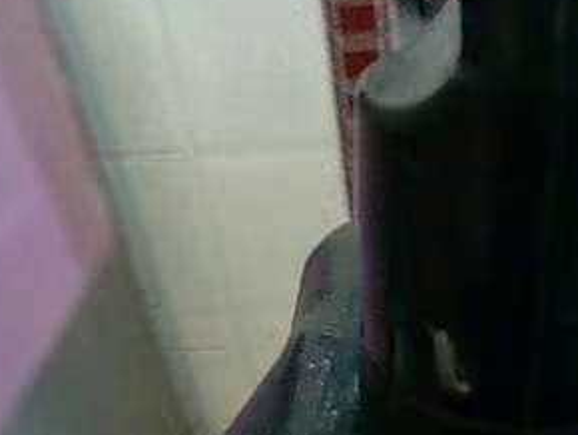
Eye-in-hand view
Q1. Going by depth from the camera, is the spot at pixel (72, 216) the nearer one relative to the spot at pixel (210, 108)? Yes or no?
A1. Yes.

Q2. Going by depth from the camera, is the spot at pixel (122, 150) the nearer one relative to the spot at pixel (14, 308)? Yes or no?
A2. No.

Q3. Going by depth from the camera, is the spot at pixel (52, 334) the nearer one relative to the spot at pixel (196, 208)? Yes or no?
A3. Yes.

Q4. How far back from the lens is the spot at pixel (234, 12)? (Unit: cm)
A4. About 90.6 centimeters.

